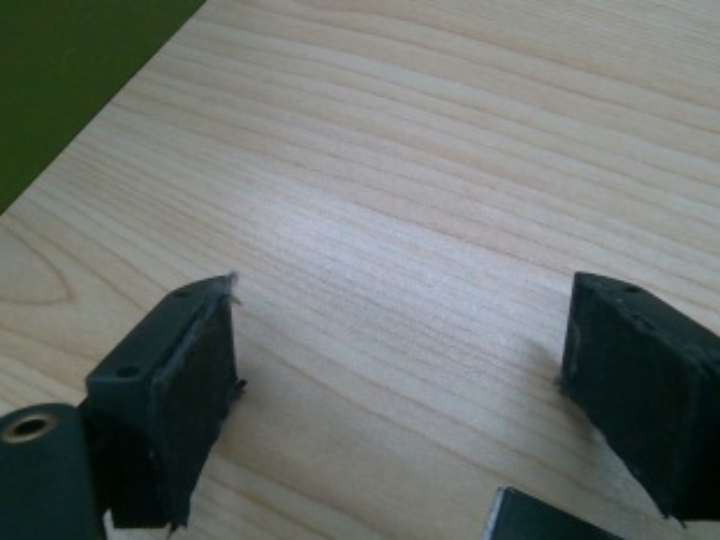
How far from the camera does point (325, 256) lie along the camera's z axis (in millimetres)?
118

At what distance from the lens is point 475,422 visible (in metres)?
0.099

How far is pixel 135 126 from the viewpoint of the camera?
0.457 feet

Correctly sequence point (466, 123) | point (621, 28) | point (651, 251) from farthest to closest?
point (621, 28), point (466, 123), point (651, 251)

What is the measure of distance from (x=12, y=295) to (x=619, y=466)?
13.2 cm

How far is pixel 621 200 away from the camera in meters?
0.128

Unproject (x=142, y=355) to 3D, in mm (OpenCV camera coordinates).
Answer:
(-29, 11, 65)

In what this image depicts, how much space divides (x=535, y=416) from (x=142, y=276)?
0.090 metres

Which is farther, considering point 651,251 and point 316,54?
point 316,54

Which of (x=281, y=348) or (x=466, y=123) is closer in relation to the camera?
(x=281, y=348)

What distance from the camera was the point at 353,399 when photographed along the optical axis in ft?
0.330

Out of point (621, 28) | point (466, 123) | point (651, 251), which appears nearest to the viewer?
point (651, 251)

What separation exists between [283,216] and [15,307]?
0.207ft

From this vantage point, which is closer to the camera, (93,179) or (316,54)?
(93,179)

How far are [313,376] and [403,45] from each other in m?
0.111

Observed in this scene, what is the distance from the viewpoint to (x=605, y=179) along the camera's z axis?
0.430 ft

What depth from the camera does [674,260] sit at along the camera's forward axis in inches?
4.67

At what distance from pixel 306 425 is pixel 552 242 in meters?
0.071

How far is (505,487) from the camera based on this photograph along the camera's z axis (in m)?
0.093

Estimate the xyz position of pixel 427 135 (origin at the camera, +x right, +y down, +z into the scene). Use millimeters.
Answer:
(18, -37, 138)

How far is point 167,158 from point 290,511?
93 millimetres

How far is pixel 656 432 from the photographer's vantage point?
0.224 feet

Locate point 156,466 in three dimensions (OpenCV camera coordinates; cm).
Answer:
(-2.6, 2.5, 6.3)
